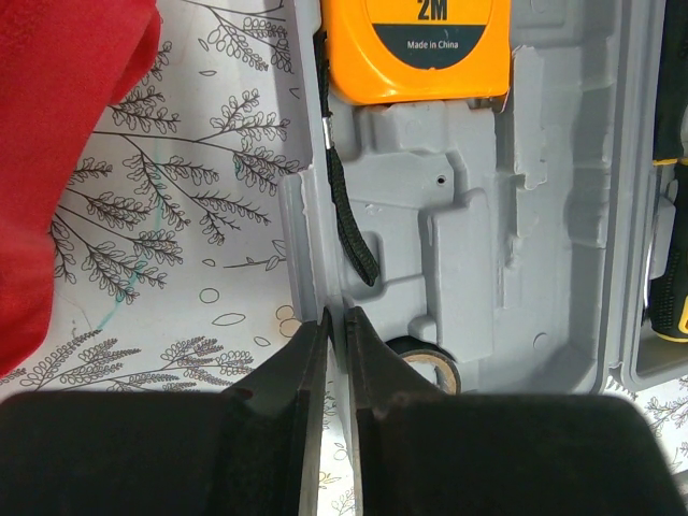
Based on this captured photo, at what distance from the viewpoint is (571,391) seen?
0.184m

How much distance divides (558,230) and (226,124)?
0.454 ft

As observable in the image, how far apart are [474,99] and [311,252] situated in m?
0.077

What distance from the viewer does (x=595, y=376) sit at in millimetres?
186

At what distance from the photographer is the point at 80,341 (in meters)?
0.135

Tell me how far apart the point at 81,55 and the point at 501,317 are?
168mm

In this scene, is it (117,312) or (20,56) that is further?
(117,312)

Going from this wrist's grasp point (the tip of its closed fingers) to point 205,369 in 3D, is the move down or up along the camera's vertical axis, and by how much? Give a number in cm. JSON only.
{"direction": "down", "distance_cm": 1.9}

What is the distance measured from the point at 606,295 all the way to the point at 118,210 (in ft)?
0.614

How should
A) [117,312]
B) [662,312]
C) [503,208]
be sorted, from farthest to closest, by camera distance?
[662,312], [503,208], [117,312]

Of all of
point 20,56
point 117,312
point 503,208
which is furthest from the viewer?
point 503,208

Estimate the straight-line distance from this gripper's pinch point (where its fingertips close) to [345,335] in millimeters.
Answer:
17

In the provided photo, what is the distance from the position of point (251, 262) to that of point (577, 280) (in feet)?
0.456

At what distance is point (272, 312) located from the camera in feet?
0.501

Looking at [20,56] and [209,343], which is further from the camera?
[209,343]

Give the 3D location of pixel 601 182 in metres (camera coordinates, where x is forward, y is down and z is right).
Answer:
(0.162, -0.032, 0.100)

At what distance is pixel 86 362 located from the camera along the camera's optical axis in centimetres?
13.7

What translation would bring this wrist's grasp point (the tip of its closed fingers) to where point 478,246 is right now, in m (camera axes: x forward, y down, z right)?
(0.005, -0.025, 0.053)

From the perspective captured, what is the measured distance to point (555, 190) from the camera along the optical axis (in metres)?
0.169

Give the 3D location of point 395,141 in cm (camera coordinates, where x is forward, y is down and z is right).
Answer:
(13.3, -3.9, 1.5)

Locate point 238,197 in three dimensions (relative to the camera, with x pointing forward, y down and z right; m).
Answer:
(0.139, -0.022, -0.036)

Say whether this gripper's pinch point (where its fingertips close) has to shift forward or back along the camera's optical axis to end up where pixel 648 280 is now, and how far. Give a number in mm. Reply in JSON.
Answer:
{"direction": "forward", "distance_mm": 35}

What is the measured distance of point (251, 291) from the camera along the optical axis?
148mm

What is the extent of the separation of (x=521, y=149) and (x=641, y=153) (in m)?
0.051

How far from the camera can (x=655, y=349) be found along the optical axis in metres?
0.200

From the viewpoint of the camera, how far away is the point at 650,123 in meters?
0.155

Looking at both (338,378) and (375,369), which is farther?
(338,378)
